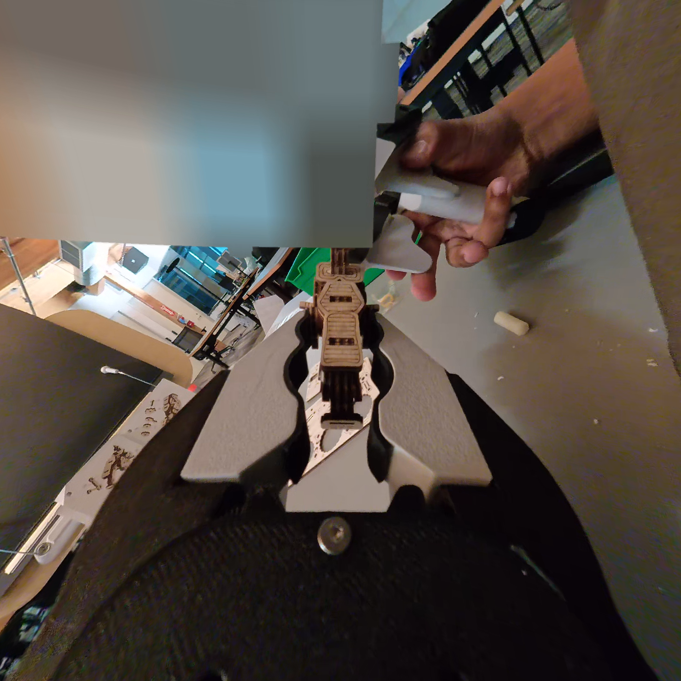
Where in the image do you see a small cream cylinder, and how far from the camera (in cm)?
(511,323), 20.1 cm

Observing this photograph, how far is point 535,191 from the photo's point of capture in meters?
0.240

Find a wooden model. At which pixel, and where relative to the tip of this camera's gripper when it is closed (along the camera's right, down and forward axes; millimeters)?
(339, 331), offset (0, 11, -45)

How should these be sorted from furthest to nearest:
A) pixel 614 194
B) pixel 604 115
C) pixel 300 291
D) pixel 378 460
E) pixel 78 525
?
pixel 300 291 → pixel 78 525 → pixel 614 194 → pixel 604 115 → pixel 378 460

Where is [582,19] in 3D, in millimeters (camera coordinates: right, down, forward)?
(83, -110, 98)

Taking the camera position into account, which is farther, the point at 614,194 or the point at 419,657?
the point at 614,194

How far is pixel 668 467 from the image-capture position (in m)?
0.113

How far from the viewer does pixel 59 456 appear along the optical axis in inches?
13.81

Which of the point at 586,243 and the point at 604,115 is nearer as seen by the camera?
the point at 604,115

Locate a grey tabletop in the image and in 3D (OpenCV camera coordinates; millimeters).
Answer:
(552, 386), at (121, 26, 163)

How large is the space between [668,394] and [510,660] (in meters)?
0.152

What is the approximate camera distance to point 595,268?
189mm

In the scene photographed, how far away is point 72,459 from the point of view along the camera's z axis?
13.89 inches

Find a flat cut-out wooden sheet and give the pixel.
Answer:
(331, 438)

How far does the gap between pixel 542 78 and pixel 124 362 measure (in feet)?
1.826

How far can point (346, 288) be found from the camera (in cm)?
12.1

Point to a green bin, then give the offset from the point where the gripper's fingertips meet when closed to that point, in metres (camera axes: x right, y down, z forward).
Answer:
[306, 267], offset (-0.054, -0.101, 0.298)

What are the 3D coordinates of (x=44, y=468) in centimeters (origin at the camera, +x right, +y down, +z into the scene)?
(-35.4, 15.3, 34.2)

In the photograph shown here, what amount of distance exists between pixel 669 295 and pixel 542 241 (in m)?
0.141

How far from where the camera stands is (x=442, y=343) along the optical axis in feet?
0.836

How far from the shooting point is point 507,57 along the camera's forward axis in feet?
6.225

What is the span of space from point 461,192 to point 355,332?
6.47 inches
